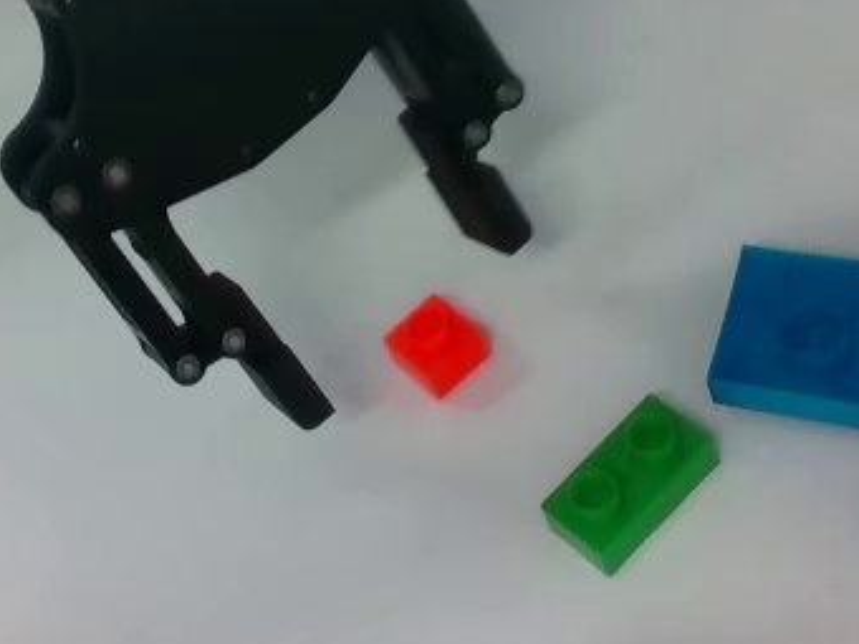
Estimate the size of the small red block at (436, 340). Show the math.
Actual size ≈ 1.7 cm
Endpoints: (409, 313), (468, 372)
Apparent size = √((468 - 409)² + (372 - 313)²) = 83 px
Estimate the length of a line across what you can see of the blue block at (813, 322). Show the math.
Actual size ≈ 3.2 cm
Endpoints: (797, 414), (825, 258)
Apparent size = √((825 - 797)² + (414 - 258)²) = 158 px
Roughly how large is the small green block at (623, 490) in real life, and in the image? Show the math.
Actual size ≈ 3.2 cm
Endpoints: (572, 543), (690, 422)
Apparent size = √((690 - 572)² + (543 - 422)²) = 169 px
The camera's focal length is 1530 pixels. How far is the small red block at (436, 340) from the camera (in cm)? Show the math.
Distance from the camera = focal length · actual size / apparent size = 1530 · 1.7 / 83 = 31.3 cm
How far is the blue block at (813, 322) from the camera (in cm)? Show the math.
Distance from the camera = focal length · actual size / apparent size = 1530 · 3.2 / 158 = 31.0 cm
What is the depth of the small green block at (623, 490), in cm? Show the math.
Distance from the camera = focal length · actual size / apparent size = 1530 · 3.2 / 169 = 29.0 cm
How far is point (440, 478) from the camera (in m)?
0.310
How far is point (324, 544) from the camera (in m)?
0.311
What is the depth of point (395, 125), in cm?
36.9
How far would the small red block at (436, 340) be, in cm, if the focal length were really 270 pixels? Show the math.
Distance from the camera = focal length · actual size / apparent size = 270 · 1.7 / 83 = 5.5 cm
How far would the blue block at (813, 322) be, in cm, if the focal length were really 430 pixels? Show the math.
Distance from the camera = focal length · actual size / apparent size = 430 · 3.2 / 158 = 8.7 cm
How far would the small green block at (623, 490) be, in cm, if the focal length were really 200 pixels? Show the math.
Distance from the camera = focal length · actual size / apparent size = 200 · 3.2 / 169 = 3.8 cm
